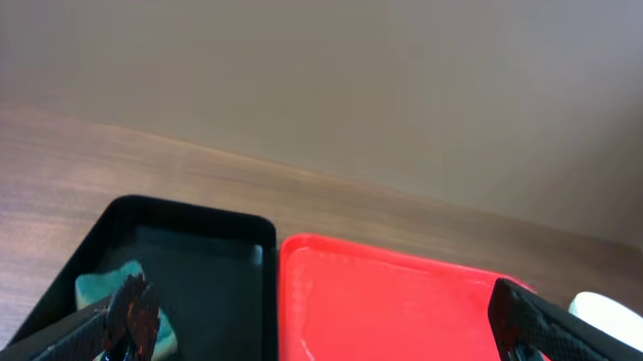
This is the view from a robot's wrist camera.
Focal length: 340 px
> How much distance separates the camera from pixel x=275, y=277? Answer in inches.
14
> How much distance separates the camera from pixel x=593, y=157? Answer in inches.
28
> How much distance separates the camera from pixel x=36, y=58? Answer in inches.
20
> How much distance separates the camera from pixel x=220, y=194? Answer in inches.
20
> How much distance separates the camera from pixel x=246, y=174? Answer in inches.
23
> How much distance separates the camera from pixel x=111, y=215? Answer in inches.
14
